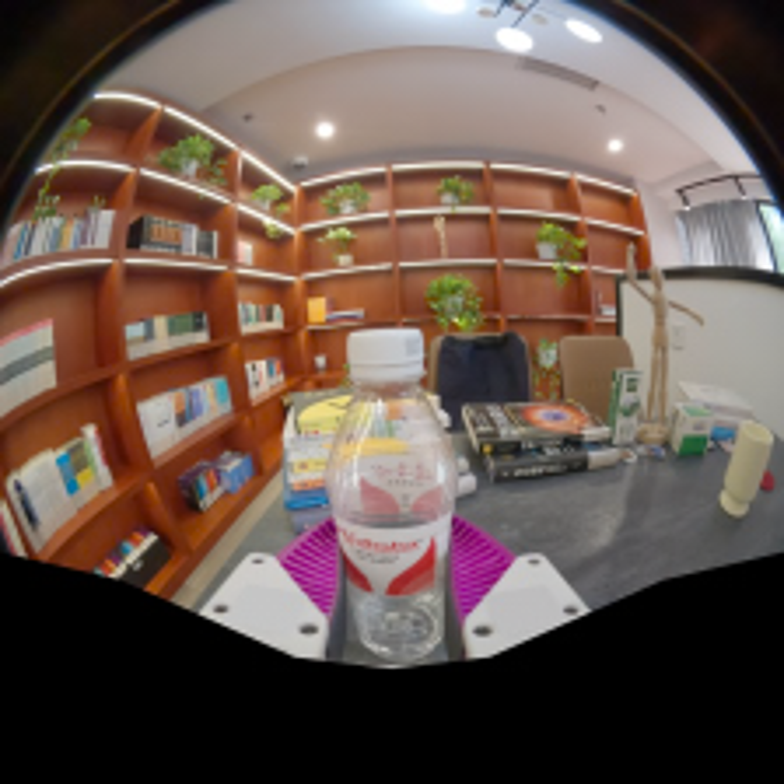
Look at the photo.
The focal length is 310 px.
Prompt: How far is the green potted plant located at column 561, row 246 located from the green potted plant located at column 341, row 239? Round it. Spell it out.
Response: one hundred eighty-one centimetres

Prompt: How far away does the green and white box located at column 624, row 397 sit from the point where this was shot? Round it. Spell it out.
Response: forty-one centimetres

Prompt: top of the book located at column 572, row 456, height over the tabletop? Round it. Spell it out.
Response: three centimetres

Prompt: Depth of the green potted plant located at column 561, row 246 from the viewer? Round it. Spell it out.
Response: one hundred ninety-seven centimetres

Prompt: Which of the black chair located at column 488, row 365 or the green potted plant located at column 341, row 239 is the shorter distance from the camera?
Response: the black chair

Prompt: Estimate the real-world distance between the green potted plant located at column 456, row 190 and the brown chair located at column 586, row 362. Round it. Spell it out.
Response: one hundred eighty-three centimetres

